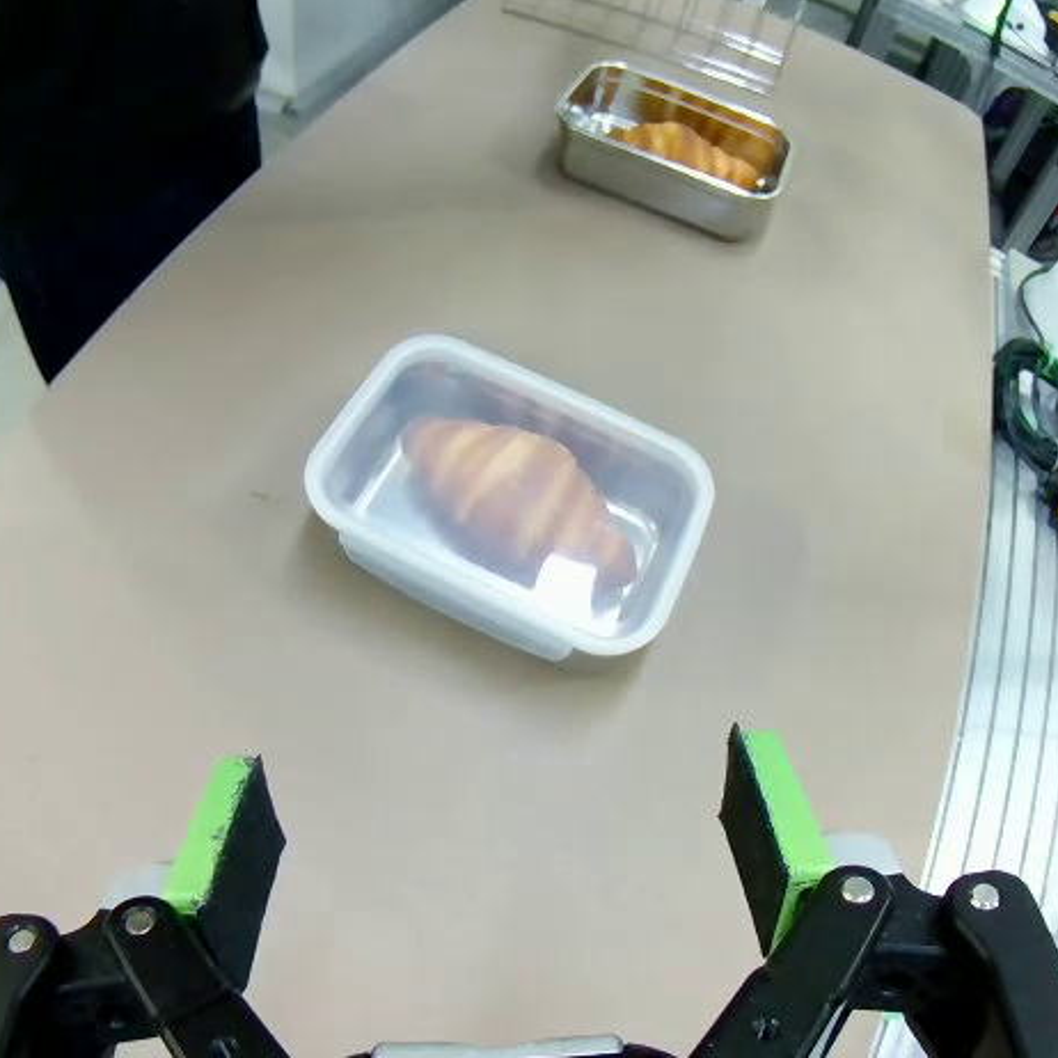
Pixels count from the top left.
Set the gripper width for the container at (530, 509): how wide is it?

The span of the container at (530, 509) from edge to edge is 20.6 centimetres.

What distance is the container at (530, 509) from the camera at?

The distance between the lens and the container at (530, 509) is 47.0 centimetres.

